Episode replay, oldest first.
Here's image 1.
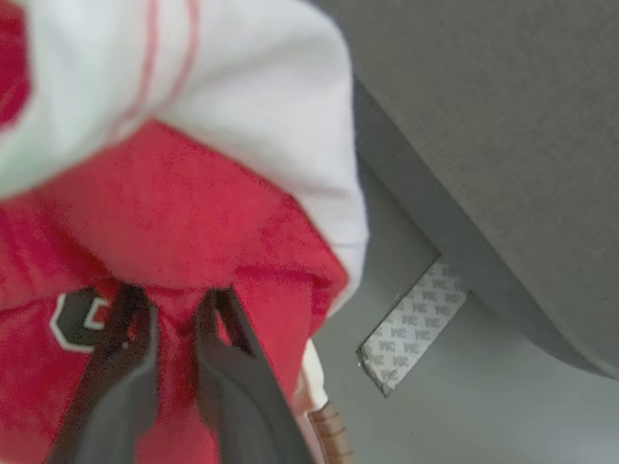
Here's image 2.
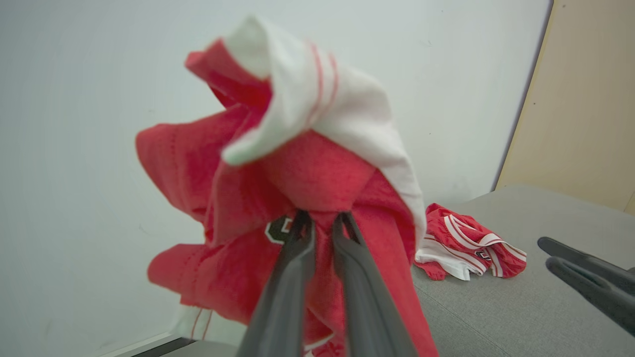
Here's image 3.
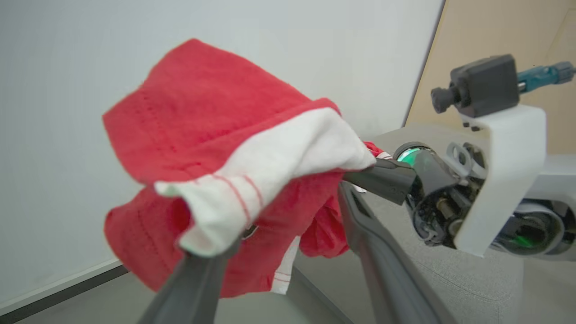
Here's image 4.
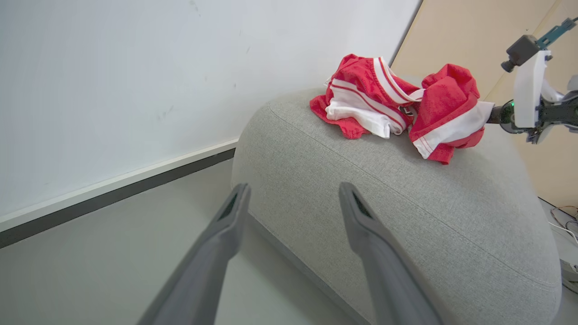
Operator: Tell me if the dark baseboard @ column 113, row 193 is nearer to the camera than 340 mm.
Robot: no
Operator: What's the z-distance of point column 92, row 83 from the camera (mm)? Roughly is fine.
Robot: 362
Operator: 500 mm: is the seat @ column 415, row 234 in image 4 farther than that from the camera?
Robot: no
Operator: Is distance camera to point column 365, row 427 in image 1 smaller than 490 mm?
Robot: yes
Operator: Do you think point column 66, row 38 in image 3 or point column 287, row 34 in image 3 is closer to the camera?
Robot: point column 66, row 38 in image 3
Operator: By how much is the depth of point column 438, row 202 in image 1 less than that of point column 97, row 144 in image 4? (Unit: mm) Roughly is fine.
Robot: 62
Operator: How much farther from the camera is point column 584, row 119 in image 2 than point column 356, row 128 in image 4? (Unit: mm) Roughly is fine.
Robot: 768
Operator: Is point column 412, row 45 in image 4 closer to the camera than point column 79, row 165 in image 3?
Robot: no
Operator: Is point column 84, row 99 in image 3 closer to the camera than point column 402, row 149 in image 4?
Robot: no
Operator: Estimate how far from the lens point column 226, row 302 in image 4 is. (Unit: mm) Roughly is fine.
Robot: 420
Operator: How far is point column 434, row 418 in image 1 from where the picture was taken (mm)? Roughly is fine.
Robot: 419
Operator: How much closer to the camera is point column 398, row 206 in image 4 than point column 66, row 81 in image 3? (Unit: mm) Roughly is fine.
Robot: 99
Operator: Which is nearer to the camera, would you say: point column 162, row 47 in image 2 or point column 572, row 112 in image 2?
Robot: point column 162, row 47 in image 2
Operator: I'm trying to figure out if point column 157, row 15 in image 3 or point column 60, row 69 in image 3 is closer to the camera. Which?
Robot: point column 60, row 69 in image 3
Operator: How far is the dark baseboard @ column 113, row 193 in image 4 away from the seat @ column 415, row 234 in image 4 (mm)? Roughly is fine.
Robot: 612
